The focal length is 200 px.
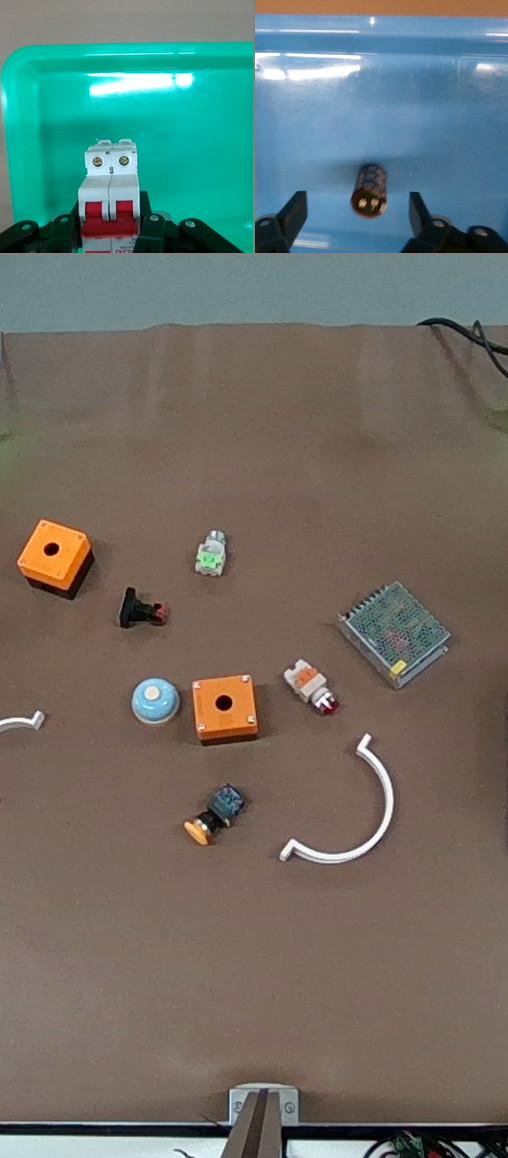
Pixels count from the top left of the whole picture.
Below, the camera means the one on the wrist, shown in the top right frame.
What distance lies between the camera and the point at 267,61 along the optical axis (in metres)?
0.186

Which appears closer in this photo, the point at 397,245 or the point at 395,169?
the point at 395,169

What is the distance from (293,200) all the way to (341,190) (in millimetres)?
87

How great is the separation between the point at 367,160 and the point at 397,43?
113mm

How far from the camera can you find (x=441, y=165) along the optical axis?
0.683ft

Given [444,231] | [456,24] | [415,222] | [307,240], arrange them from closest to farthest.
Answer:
1. [444,231]
2. [415,222]
3. [456,24]
4. [307,240]

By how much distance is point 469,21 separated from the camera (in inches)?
5.91

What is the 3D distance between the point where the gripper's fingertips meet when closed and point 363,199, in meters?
0.008

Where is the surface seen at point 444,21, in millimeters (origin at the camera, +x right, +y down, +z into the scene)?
(46, -76, 150)

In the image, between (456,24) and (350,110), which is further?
(350,110)

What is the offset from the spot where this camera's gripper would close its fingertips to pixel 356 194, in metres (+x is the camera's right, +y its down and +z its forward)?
(-0.001, -0.009, 0.001)

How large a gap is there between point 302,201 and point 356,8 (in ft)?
0.534

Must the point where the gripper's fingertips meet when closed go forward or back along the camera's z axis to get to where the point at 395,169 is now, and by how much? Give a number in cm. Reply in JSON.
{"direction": "forward", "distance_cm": 4.7}

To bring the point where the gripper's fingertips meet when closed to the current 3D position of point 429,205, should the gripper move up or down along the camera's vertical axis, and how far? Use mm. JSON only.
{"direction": "down", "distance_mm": 21}

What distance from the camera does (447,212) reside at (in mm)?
221

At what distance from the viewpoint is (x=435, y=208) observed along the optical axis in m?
0.219

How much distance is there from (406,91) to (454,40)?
2.23 inches

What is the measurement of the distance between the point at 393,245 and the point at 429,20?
23.0 centimetres

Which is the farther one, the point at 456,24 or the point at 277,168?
the point at 277,168

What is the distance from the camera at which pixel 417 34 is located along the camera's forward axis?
154 mm

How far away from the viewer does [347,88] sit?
0.191 meters

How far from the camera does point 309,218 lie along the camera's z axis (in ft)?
0.740

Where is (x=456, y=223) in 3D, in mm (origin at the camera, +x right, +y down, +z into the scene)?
(81, 106, 224)

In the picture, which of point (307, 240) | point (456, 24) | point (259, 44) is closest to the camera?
point (456, 24)

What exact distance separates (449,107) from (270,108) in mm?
173

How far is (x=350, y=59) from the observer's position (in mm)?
185

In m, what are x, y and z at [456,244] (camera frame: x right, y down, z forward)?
(0.037, 0.059, 0.102)
